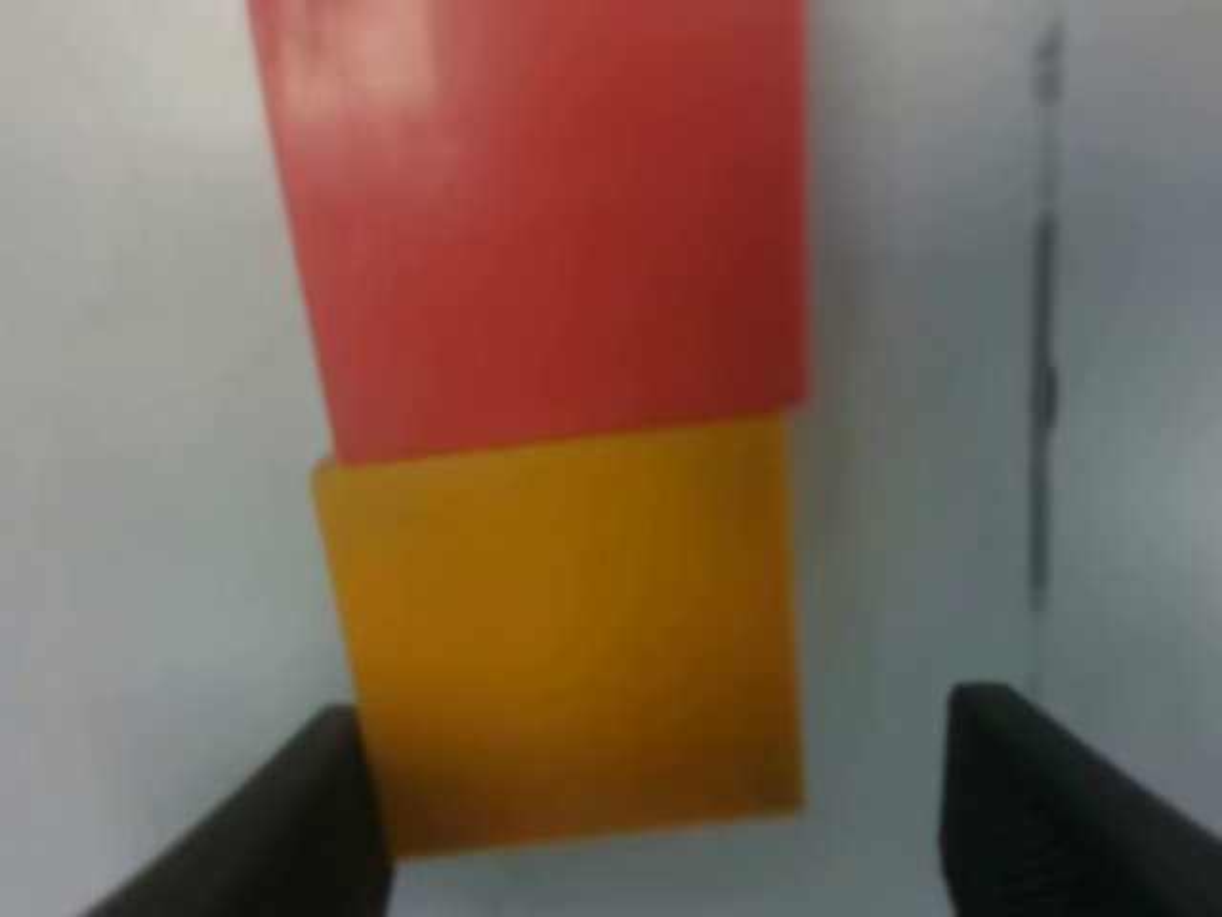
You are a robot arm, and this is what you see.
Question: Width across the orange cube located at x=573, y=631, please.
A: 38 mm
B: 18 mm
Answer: A

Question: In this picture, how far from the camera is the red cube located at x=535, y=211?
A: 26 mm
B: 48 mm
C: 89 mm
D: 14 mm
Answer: C

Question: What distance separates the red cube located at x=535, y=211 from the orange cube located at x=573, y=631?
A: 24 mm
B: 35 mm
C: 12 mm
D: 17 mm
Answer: B

